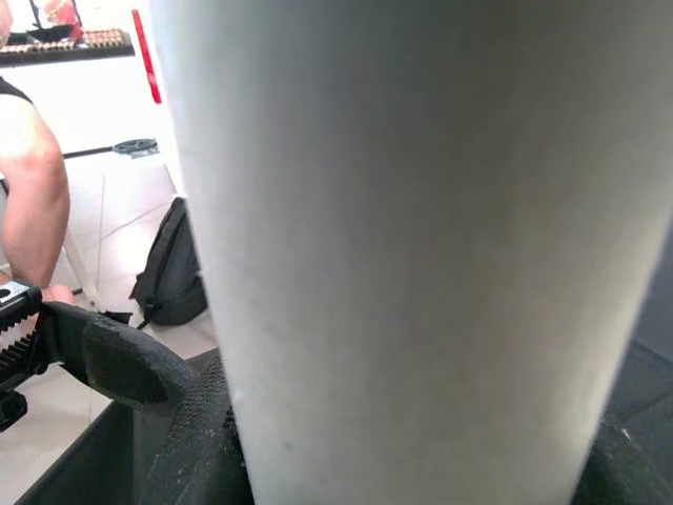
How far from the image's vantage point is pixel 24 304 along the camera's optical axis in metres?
0.147

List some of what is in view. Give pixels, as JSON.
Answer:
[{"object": "black backpack", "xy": [174, 275]}]

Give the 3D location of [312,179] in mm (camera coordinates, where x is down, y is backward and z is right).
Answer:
(-7, -46, -3)

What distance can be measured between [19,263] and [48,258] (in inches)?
1.87

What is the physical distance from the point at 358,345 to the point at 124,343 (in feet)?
0.403

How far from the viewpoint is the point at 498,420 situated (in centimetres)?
5.4

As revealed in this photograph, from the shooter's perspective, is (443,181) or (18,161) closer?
(443,181)

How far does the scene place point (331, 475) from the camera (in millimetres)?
59

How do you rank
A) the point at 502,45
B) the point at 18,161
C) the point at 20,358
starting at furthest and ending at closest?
the point at 18,161 > the point at 20,358 > the point at 502,45

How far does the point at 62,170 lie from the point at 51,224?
0.105 metres

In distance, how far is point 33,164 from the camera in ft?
2.554

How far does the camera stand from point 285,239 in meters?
0.049

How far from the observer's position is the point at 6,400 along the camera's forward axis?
156 millimetres

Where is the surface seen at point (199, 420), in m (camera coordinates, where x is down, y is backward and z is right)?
(0.026, -0.064, -0.021)

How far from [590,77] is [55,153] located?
96.2 cm

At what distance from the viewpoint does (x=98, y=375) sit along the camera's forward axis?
15.0cm

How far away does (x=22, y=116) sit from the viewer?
2.610 ft

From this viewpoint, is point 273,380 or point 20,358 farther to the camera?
point 20,358
